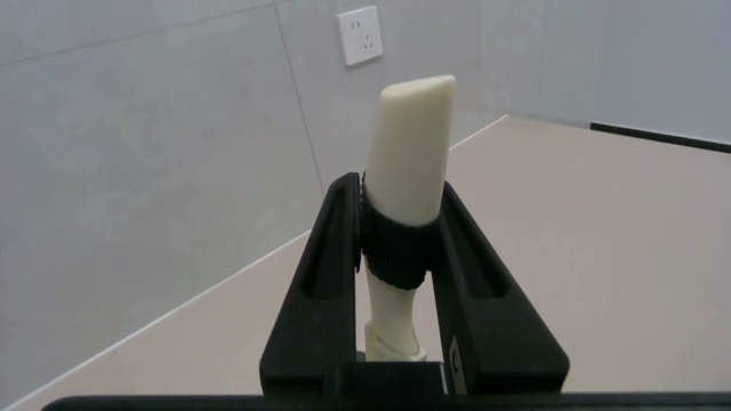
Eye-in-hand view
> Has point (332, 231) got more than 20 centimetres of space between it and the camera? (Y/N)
N.
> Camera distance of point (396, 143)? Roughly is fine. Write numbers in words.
Nine centimetres.
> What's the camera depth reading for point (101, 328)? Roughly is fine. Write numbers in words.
Fifty-one centimetres.
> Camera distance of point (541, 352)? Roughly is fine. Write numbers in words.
Six centimetres.
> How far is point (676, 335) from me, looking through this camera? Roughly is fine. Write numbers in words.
Forty-four centimetres.
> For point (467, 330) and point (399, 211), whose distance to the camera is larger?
Point (399, 211).
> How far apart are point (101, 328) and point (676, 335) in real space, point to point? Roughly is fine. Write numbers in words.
Seventy-four centimetres.
